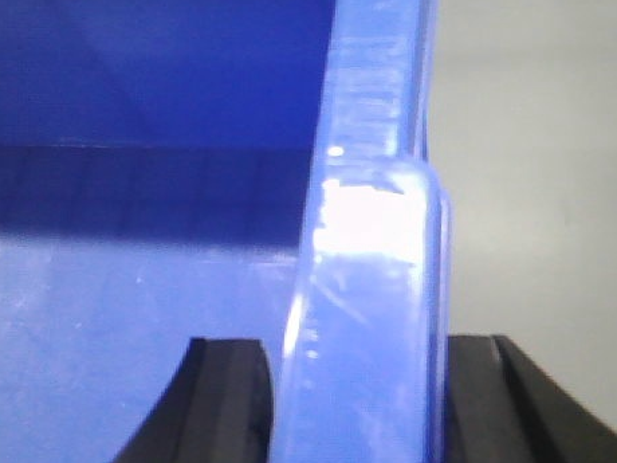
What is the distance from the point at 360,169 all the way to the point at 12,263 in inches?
10.11

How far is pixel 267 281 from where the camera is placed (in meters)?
0.301

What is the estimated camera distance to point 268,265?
0.993ft

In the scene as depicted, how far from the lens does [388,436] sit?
3.47 inches

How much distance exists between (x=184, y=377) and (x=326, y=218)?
34mm

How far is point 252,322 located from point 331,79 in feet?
0.664

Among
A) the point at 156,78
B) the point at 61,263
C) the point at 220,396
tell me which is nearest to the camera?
the point at 220,396

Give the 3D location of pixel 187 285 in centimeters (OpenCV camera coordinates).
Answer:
(-5.2, 2.3, 28.9)

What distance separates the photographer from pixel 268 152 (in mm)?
315

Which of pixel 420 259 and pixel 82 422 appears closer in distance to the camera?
pixel 420 259

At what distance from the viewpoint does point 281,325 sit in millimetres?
317

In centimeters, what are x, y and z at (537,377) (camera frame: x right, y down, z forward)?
(3.2, 2.0, 9.2)

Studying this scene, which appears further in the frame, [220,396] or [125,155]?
[125,155]

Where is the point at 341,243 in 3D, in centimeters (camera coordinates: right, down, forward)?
(0.5, 0.2, 10.7)

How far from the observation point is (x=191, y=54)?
0.248 m

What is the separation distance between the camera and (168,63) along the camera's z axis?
0.829ft

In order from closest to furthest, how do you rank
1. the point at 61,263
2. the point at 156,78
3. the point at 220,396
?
1. the point at 220,396
2. the point at 156,78
3. the point at 61,263

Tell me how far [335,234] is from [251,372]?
2.6cm

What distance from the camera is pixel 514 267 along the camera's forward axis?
155.6cm

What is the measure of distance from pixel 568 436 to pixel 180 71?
0.212 m

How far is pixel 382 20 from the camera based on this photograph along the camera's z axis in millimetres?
98

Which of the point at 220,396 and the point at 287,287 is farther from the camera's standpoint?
the point at 287,287

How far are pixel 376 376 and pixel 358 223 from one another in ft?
0.089
